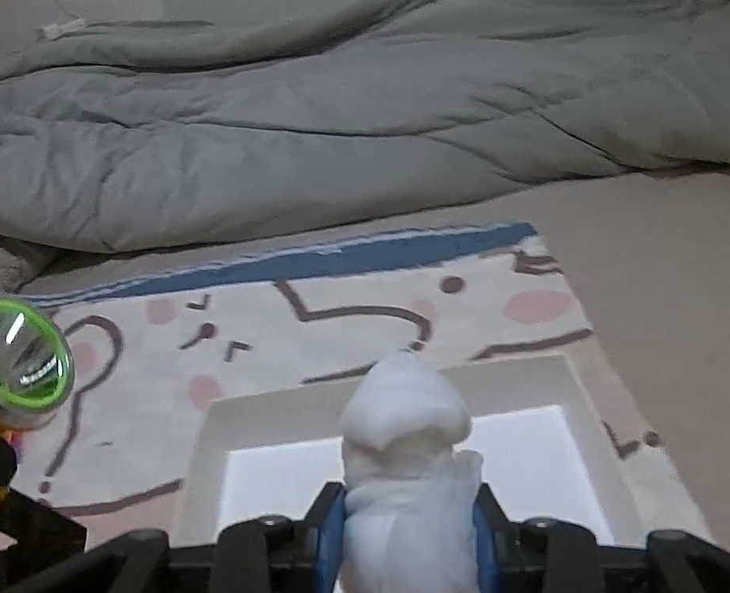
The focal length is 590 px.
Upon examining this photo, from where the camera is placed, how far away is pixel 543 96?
2.434ft

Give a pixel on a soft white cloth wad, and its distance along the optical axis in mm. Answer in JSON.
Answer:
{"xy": [409, 499], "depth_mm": 120}

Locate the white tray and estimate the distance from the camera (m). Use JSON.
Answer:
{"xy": [597, 436], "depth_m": 0.347}

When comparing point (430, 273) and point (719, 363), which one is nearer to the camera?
point (719, 363)

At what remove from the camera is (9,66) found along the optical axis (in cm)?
86.3

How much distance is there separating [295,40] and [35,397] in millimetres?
929

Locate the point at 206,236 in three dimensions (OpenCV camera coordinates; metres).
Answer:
(-0.209, -0.082, 0.757)

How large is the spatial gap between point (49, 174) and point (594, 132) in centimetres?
75.7

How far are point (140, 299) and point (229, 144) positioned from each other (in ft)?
0.897

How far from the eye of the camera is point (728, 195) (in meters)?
0.709

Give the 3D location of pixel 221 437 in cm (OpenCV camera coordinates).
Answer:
(-11.0, 10.5, 42.7)

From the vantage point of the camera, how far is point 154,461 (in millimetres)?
443

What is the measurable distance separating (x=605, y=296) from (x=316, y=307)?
290mm

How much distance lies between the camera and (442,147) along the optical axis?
0.750 meters

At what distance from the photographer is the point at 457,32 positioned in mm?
930

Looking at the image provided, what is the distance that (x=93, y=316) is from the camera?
1.953 feet

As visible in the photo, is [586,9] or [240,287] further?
[586,9]

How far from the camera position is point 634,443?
0.359 metres
